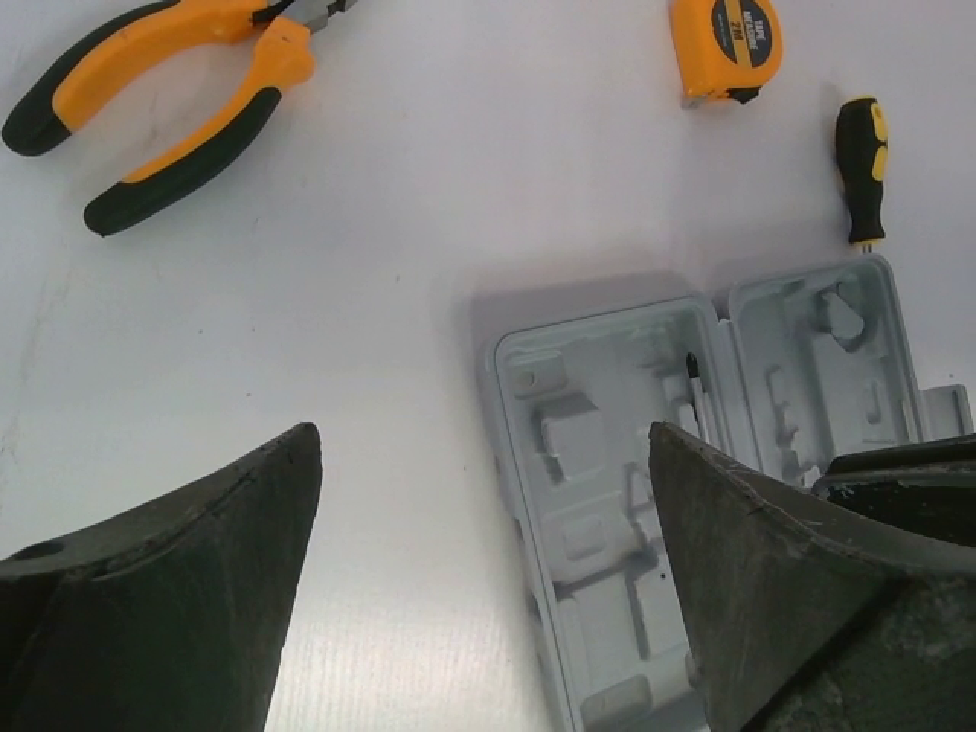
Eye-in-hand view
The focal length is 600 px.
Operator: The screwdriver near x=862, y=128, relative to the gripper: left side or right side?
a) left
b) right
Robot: b) right
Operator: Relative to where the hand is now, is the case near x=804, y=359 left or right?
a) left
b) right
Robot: b) right
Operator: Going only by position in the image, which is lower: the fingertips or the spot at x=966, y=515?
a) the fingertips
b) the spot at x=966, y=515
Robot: b) the spot at x=966, y=515
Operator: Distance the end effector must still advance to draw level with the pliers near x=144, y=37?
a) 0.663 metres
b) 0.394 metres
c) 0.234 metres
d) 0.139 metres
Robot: d) 0.139 metres
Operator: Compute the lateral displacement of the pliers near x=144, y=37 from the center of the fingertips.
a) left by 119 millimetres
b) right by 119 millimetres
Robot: a) left by 119 millimetres
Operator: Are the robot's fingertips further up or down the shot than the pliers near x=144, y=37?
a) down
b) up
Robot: a) down
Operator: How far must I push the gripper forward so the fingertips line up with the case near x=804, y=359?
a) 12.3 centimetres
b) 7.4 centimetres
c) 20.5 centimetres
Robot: a) 12.3 centimetres
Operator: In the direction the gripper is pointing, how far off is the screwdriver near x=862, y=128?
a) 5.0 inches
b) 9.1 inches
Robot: b) 9.1 inches
